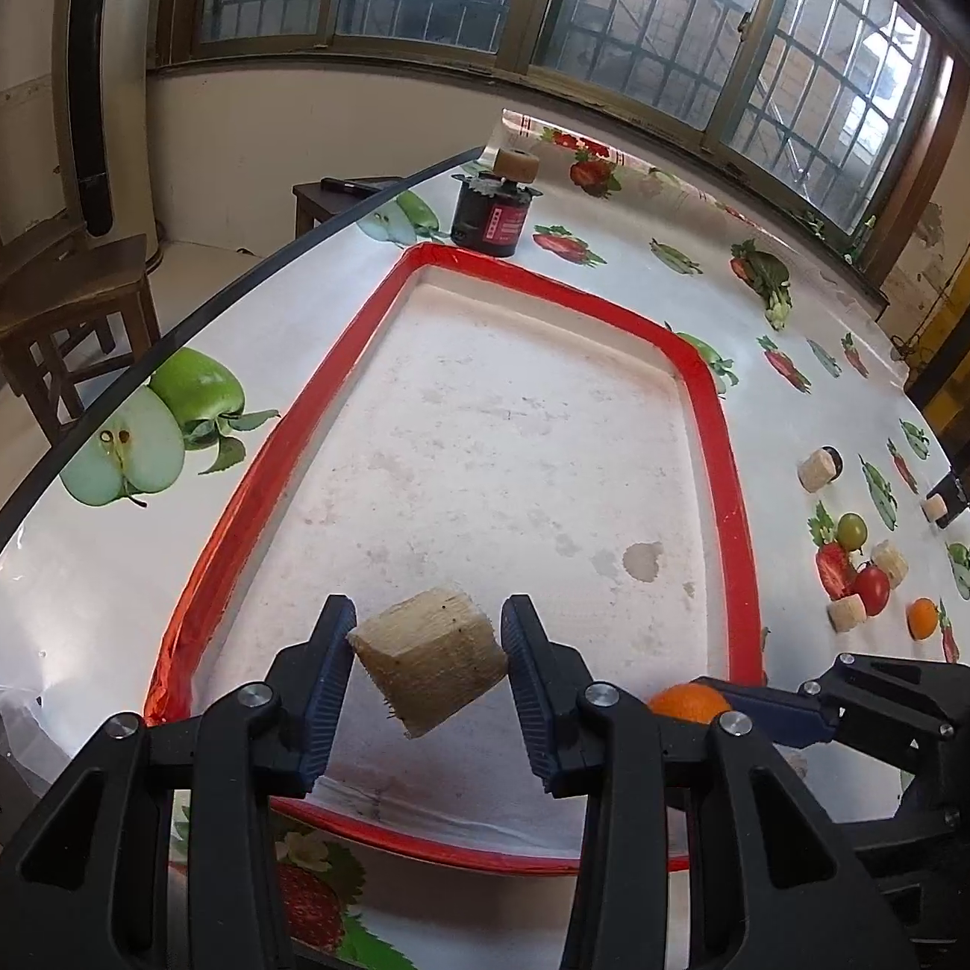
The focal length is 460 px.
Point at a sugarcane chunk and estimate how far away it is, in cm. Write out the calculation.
Pixel: (432, 657)
Edge pixels: (376, 688), (490, 620)
Span in the image = sqrt((490 - 376)^2 + (688 - 620)^2) = 133 px
Real span ≈ 3.2 cm
Distance = focal length * real span / span in the image = 460 * 3.2 / 133 = 11.1 cm
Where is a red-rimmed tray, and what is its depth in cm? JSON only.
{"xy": [719, 418], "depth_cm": 22.7}
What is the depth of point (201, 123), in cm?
116.0
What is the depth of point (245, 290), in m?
0.22
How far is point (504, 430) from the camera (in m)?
0.22
